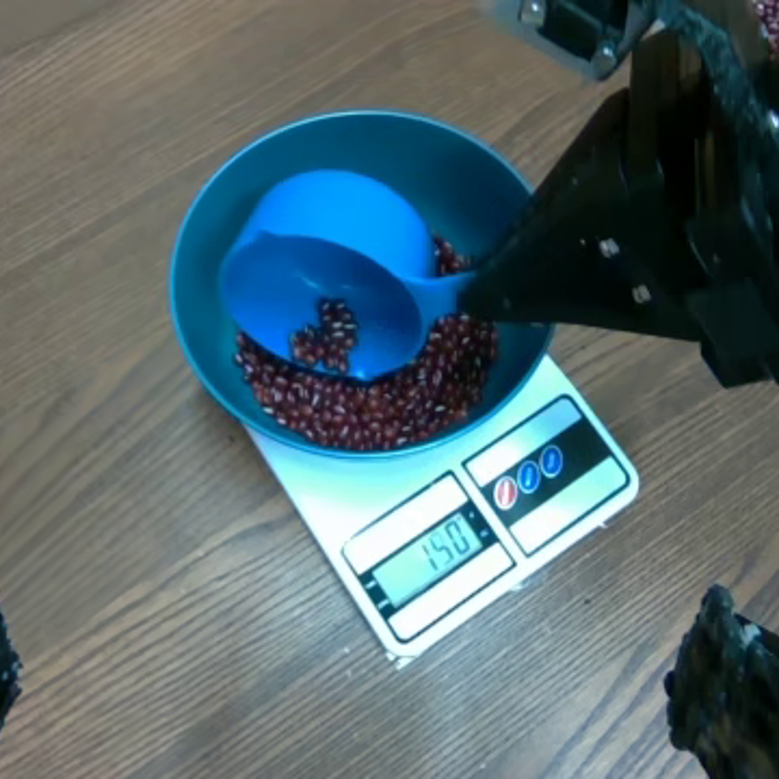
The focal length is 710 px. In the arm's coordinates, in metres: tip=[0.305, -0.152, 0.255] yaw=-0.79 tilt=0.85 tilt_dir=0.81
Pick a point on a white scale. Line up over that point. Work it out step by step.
White scale: at (436, 522)
Where the gripper would land: (366, 671)
Offset right in the picture: about 0.034 m
Offset up in the picture: about 0.068 m
Picture right, in the arm's axes = (cos(yaw), sin(yaw)) = (cos(-0.79), sin(-0.79)) = (0.704, -0.710)
Picture up, in the arm's axes = (-sin(yaw), cos(yaw)) = (0.710, 0.704)
Move = offset right * picture right + offset up * picture up = 0.034 * (0.704, -0.710) + 0.068 * (0.710, 0.704) = (0.072, 0.024) m
New position = tip + move = (0.305, -0.152) + (0.072, 0.024) = (0.377, -0.128) m
Distance to move = sqrt(0.072^2 + 0.024^2) = 0.076 m
Lined up already (within 0.02 m)? 0.076 >= 0.02, so no
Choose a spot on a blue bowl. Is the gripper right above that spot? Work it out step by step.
Blue bowl: at (446, 172)
Where the gripper would land: (366, 671)
Offset right in the picture: about 0.039 m
Offset up in the picture: about 0.225 m
Picture right, in the arm's axes = (cos(yaw), sin(yaw)) = (cos(-0.79), sin(-0.79)) = (0.704, -0.710)
Picture up, in the arm's axes = (-sin(yaw), cos(yaw)) = (0.710, 0.704)
Move = offset right * picture right + offset up * picture up = 0.039 * (0.704, -0.710) + 0.225 * (0.710, 0.704) = (0.187, 0.131) m
New position = tip + move = (0.305, -0.152) + (0.187, 0.131) = (0.492, -0.021) m
Distance to move = sqrt(0.187^2 + 0.131^2) = 0.228 m
Lined up (within 0.02 m)? 0.228 >= 0.02, so no
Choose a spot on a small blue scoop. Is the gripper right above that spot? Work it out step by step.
Small blue scoop: at (336, 241)
Where the gripper would land: (366, 671)
Offset right in the picture: about -0.010 m
Offset up in the picture: about 0.139 m
Picture right, in the arm's axes = (cos(yaw), sin(yaw)) = (cos(-0.79), sin(-0.79)) = (0.704, -0.710)
Picture up, in the arm's axes = (-sin(yaw), cos(yaw)) = (0.710, 0.704)
Move = offset right * picture right + offset up * picture up = -0.010 * (0.704, -0.710) + 0.139 * (0.710, 0.704) = (0.092, 0.105) m
New position = tip + move = (0.305, -0.152) + (0.092, 0.105) = (0.397, -0.047) m
Distance to move = sqrt(0.092^2 + 0.105^2) = 0.140 m
Lined up (within 0.02 m)? 0.140 >= 0.02, so no
